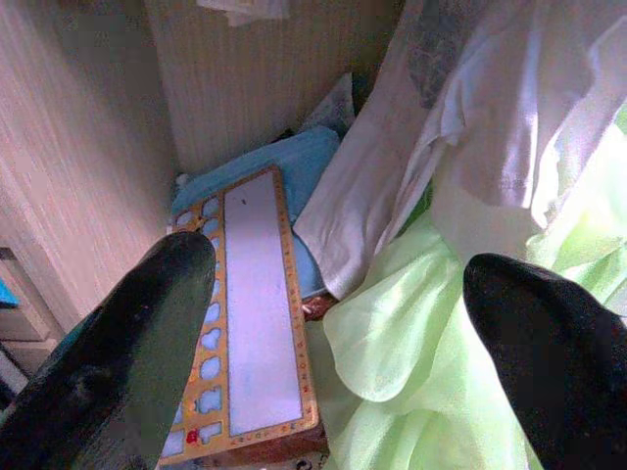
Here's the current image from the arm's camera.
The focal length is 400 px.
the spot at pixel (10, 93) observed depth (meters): 0.300
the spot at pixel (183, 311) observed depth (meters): 0.080
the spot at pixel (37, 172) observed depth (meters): 0.328
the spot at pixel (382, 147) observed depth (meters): 0.456
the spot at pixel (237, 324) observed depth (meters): 0.463
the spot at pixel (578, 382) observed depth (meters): 0.063
